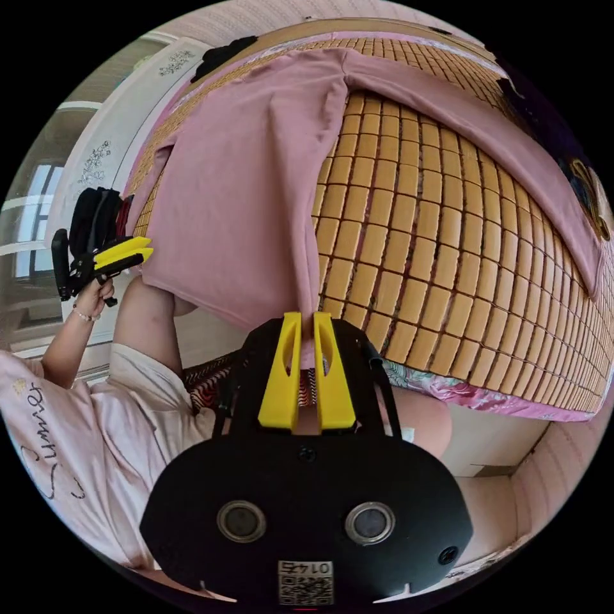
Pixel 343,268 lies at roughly 17.8 centimeters from the camera.
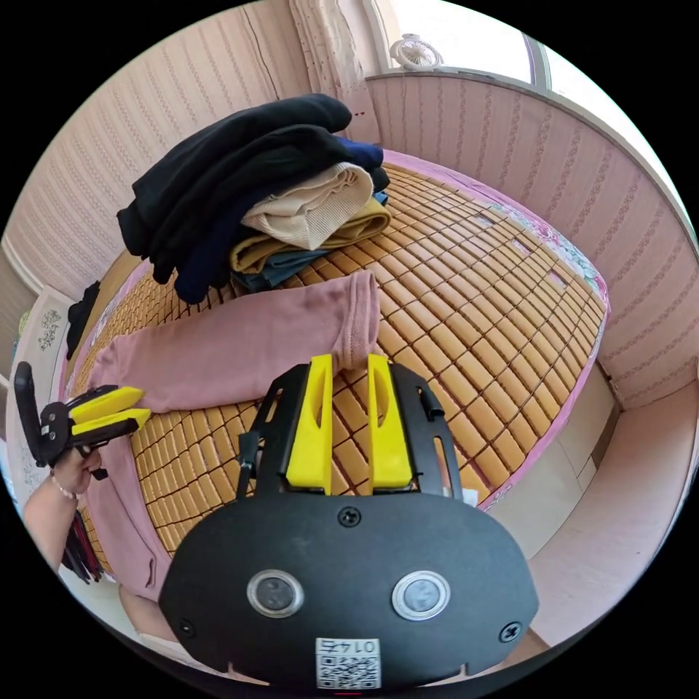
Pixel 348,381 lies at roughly 20.3 centimeters from the camera.
